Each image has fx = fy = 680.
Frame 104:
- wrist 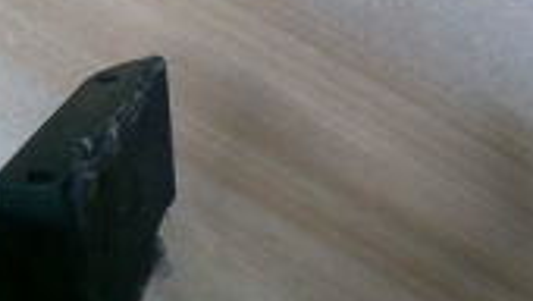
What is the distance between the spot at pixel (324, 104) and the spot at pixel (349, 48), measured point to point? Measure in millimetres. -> roughly 11 millimeters
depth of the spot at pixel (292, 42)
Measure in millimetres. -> roughly 116 millimeters
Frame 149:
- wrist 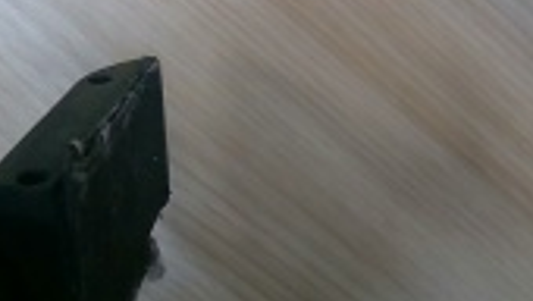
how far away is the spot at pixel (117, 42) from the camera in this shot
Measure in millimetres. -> roughly 118 millimeters
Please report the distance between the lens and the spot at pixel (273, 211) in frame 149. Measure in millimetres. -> roughly 124 millimeters
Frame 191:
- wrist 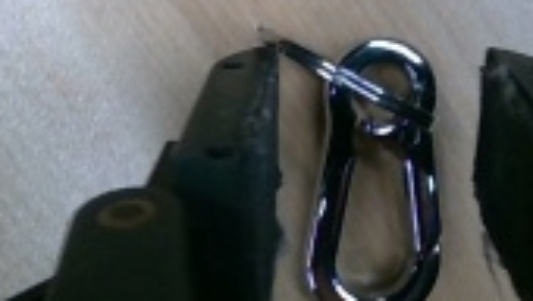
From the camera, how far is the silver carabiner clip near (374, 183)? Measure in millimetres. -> roughly 120 millimeters
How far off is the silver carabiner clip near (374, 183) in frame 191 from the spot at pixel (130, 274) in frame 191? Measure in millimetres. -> roughly 64 millimeters
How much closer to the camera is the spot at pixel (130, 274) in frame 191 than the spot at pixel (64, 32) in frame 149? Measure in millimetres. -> 54 millimeters
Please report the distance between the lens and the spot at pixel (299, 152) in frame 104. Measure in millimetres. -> roughly 116 millimeters
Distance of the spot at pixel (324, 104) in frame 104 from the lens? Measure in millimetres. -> roughly 116 millimeters
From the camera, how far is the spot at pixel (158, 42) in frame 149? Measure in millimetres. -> roughly 118 millimeters
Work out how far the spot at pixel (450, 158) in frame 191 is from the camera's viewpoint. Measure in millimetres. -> roughly 120 millimeters
